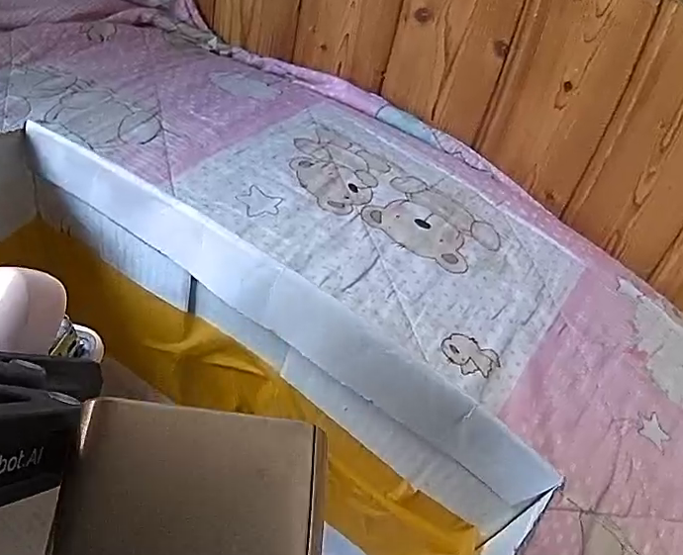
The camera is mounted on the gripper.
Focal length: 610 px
the spot at pixel (106, 94) camera distance: 48 cm
distance from camera to the spot at pixel (430, 35): 51 cm
distance camera to the spot at pixel (548, 321): 41 cm
true distance the spot at pixel (667, 213) to the spot at pixel (217, 132): 38 cm
distance from camera to the spot at pixel (667, 213): 47 cm
camera-to-spot at pixel (662, 554) distance: 30 cm
